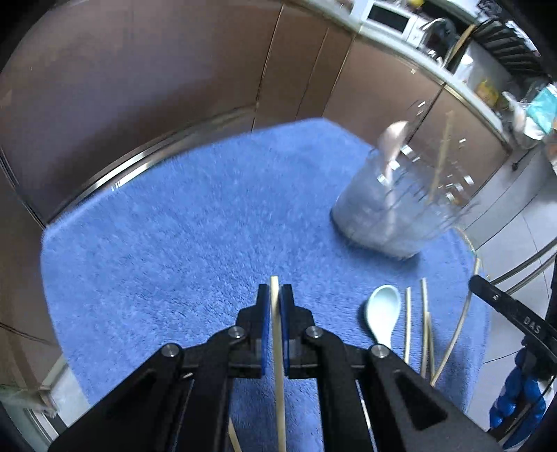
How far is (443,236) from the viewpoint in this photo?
0.32 meters

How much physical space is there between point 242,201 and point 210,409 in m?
0.22

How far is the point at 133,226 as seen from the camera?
0.19 metres

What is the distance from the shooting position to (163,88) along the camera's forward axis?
0.841 feet

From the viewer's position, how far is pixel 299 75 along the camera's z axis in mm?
561

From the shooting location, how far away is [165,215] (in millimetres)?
210

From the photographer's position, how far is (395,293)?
200 millimetres

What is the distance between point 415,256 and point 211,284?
11.32 inches

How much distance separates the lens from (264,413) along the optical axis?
0.429 ft

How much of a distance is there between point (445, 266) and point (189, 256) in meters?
0.39

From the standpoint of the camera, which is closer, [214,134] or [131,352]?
[131,352]

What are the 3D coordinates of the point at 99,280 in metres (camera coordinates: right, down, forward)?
(-0.169, 0.045, 0.150)

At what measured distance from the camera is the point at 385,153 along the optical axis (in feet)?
0.56

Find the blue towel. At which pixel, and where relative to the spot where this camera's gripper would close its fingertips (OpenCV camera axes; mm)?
(174,250), offset (-98, -18, 62)

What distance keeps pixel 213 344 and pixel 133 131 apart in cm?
35.7

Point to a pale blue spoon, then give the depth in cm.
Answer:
[383,313], 19.3 cm

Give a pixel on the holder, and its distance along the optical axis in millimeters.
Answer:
[400, 212], 195 millimeters

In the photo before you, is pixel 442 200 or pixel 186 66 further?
pixel 186 66

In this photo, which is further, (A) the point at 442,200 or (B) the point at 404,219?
(B) the point at 404,219

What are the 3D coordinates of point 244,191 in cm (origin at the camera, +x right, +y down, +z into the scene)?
(-3.8, -5.2, 25.7)

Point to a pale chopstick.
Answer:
(279, 365)
